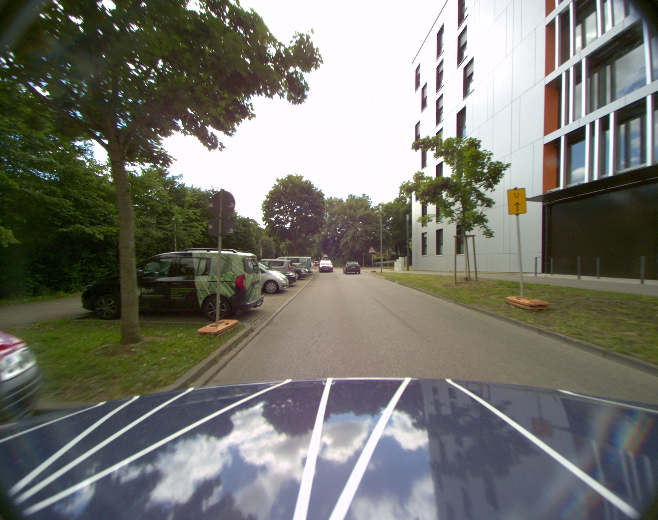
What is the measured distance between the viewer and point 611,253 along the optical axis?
882cm

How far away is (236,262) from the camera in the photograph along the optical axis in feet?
19.5

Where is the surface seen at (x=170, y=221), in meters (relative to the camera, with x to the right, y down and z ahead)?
(-10.86, -2.76, 15.70)

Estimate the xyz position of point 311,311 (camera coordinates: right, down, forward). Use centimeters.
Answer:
(-62, 164, 773)

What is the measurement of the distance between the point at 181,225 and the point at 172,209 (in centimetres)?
121

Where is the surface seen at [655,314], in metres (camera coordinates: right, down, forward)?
(6.14, 0.97, 4.36)

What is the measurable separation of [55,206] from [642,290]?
60.8 feet

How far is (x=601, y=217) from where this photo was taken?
358 inches

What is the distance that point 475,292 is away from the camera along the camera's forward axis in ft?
26.4

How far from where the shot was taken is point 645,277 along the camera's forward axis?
7.95 metres

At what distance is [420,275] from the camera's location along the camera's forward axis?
48.5 ft

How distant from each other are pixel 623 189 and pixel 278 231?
26924mm

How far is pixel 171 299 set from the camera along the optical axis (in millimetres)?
5685

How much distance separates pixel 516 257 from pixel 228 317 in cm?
1455

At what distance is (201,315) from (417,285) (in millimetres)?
9538

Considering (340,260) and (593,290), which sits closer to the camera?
(593,290)

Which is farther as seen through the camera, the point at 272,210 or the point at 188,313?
the point at 272,210

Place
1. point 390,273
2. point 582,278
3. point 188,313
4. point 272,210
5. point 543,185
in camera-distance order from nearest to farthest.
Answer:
point 188,313
point 582,278
point 543,185
point 390,273
point 272,210

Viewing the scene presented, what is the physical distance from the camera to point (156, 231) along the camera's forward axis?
14.1 m

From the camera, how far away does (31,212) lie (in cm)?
954

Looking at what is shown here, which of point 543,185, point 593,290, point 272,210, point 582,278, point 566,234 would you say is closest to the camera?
point 593,290

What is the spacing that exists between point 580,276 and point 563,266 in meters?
2.27

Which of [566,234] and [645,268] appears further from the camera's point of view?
[566,234]
